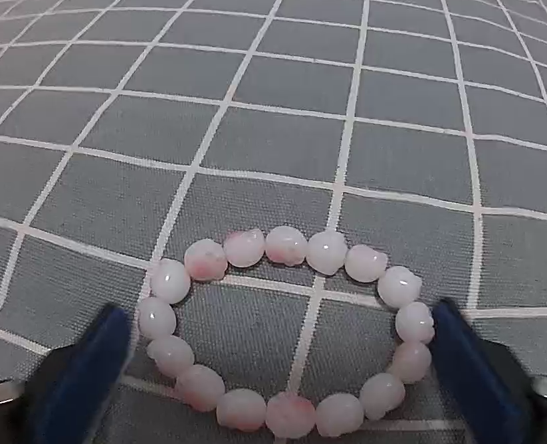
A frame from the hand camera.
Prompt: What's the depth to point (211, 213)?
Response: 127 mm

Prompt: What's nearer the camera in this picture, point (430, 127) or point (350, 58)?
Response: point (430, 127)

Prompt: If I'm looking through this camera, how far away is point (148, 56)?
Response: 177 mm

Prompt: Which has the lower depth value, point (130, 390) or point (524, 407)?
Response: point (524, 407)

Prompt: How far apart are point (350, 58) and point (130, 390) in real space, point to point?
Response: 162 mm

